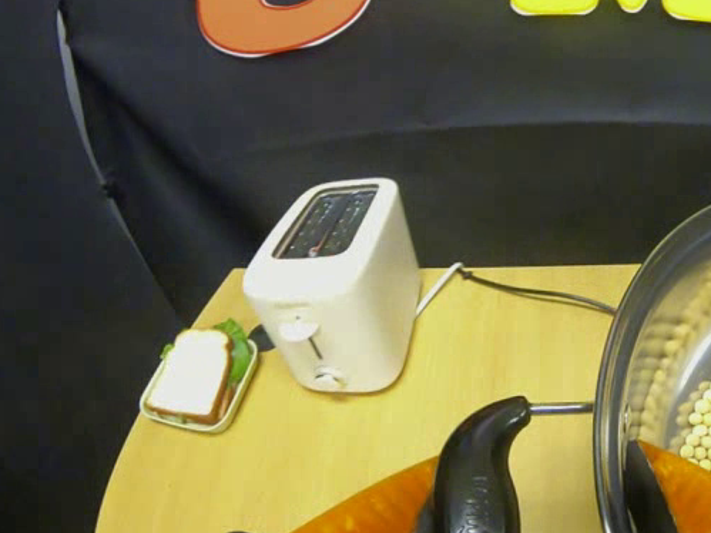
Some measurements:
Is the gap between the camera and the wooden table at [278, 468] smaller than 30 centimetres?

No.

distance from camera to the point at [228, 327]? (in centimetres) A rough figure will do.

The point at [228, 327] sits about 55 centimetres away.

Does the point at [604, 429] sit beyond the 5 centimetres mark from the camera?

Yes.

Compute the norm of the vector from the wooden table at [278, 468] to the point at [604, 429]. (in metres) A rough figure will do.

Close to 0.39 metres.

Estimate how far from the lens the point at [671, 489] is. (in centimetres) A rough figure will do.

Its depth is about 8 centimetres.

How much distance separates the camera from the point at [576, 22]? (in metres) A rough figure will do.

About 0.46 metres from the camera.

